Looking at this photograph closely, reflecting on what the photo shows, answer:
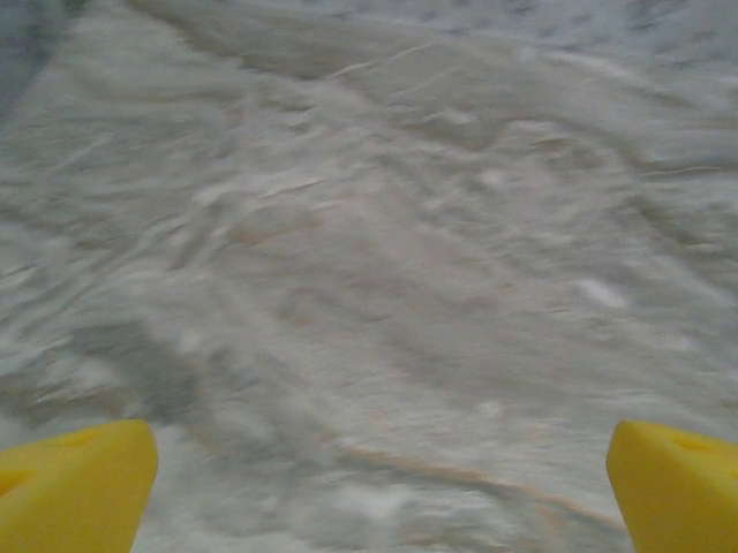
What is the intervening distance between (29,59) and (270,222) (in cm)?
27.8

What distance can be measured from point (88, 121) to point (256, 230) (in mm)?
168

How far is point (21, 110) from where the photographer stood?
342 mm

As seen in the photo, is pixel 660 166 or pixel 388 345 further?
pixel 660 166

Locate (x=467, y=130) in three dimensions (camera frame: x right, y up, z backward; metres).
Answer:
(0.075, 0.118, -0.363)

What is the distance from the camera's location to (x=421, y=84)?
0.386 meters

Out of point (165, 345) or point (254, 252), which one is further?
point (254, 252)

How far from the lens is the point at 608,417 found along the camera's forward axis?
26.1 cm

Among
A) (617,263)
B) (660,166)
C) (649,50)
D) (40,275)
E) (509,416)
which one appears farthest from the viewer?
(649,50)

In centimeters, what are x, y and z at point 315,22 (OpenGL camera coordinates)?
(-5.5, 23.8, -41.8)

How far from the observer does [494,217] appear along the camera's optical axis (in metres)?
0.323

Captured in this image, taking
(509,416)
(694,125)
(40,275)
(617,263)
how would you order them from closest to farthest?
(509,416) < (40,275) < (617,263) < (694,125)

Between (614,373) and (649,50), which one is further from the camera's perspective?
(649,50)

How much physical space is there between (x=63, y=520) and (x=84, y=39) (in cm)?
44.7

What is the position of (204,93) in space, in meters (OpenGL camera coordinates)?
(-0.137, 0.148, -0.362)

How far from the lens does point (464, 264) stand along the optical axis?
0.994ft

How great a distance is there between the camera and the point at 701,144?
0.376m

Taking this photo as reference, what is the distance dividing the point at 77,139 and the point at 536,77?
0.379 m

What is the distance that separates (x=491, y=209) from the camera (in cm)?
32.7

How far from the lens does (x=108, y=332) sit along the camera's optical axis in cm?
26.3

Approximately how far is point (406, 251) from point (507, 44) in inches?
10.08

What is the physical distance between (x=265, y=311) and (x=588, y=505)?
0.688 feet

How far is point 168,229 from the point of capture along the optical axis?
0.984ft
